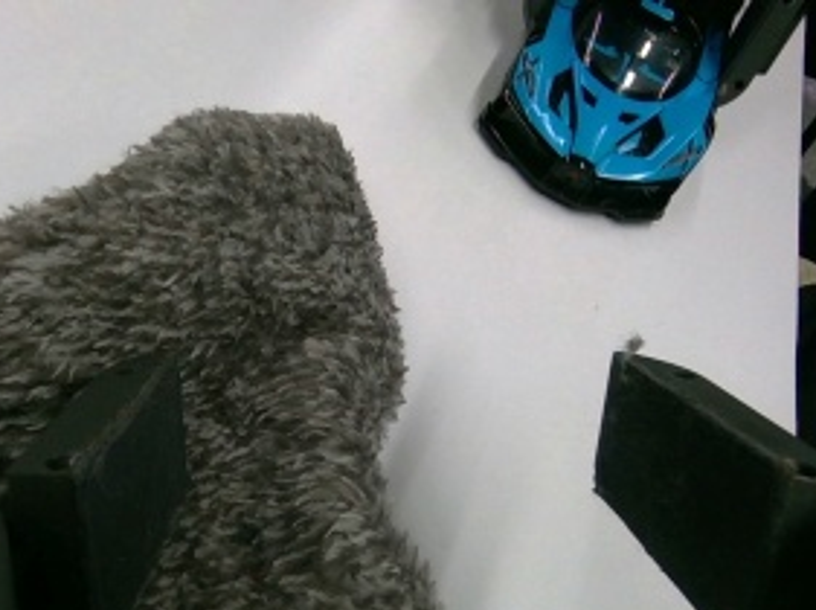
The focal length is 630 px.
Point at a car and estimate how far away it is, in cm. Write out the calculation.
Position in the image: (596, 120)
Edge pixels: (502, 90), (712, 119)
Size in pixels = sqrt((712 - 502)^2 + (119 - 90)^2) = 212 px
Physical size: about 6.8 cm
Depth = focal length * physical size / size in pixels = 630 * 6.8 / 212 = 20.2 cm
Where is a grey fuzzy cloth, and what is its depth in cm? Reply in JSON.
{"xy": [201, 257], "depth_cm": 10.3}
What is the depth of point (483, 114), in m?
0.205
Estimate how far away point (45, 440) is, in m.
0.065
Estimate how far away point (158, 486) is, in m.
0.078
